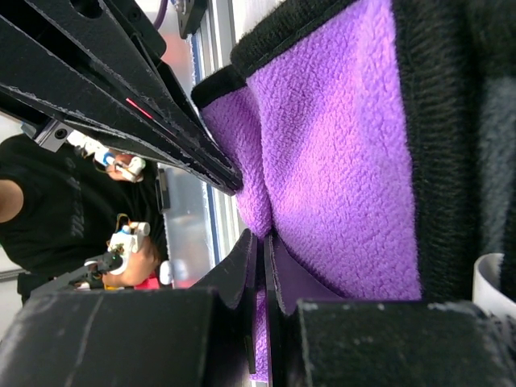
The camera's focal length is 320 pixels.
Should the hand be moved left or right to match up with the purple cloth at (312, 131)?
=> Right.
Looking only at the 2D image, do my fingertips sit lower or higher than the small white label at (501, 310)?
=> Higher.
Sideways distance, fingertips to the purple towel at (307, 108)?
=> 14 mm right.
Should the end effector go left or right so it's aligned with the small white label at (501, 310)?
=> Right.
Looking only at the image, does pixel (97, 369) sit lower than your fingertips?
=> Yes.
